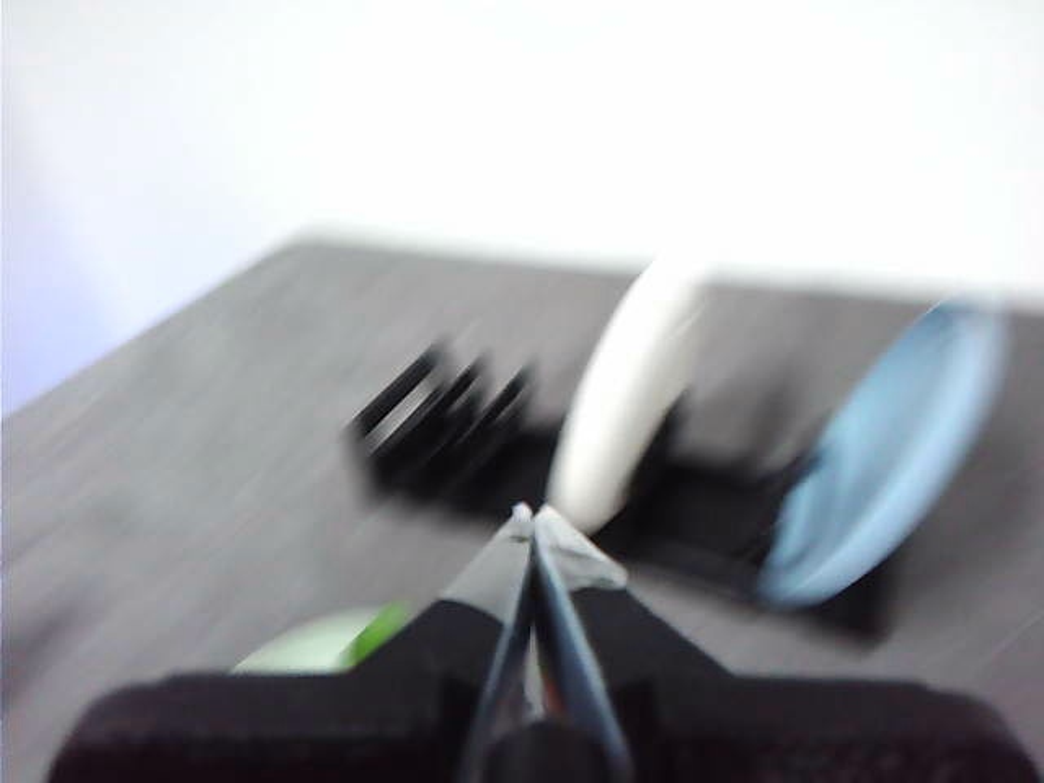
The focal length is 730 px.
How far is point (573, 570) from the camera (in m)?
0.106
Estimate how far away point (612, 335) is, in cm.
40.4
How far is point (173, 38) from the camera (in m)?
0.976
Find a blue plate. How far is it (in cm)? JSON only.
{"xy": [955, 382], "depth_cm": 34.1}
